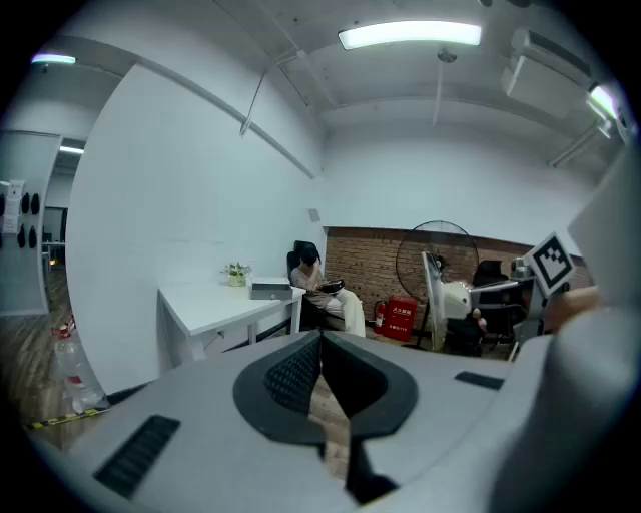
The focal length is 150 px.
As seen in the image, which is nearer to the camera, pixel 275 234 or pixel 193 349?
pixel 193 349

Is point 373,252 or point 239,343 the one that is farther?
point 373,252

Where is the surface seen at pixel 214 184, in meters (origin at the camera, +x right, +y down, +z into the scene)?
(-0.799, -0.546, 0.947)

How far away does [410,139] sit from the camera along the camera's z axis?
1.76 m

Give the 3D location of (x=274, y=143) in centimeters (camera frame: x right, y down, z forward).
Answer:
(-49.4, -123.2, 138.5)

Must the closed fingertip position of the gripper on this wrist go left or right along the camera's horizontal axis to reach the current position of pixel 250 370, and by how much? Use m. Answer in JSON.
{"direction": "left", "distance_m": 0.039}

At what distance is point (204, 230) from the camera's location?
3.075 feet

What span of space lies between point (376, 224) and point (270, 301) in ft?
5.61

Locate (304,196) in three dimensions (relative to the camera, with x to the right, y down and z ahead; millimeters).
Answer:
(-222, -866, 2087)

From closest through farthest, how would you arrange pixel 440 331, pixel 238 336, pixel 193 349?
pixel 440 331 < pixel 193 349 < pixel 238 336

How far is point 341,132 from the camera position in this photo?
2.21 meters

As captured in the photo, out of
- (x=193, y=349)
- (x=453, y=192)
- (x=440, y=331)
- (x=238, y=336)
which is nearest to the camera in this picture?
(x=440, y=331)

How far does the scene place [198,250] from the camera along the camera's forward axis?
2.991 feet

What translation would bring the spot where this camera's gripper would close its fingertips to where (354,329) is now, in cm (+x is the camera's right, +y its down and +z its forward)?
(30.4, 61.8, 119.8)

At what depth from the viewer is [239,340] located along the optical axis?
132.1 cm

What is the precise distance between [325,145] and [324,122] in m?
0.41

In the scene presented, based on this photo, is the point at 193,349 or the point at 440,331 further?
the point at 193,349

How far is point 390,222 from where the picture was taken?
1907 millimetres

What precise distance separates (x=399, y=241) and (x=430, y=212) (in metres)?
0.57

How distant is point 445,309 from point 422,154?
2511 mm

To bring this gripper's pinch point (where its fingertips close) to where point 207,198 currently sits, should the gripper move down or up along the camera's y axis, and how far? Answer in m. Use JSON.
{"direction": "up", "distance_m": 0.479}

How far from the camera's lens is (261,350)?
0.07 meters

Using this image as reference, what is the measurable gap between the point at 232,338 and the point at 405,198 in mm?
2604

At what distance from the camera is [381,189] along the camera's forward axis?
1945 millimetres

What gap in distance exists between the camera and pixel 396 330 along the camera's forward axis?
1782mm

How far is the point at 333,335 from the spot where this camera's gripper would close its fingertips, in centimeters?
1.3

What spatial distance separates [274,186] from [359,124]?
6.496 ft
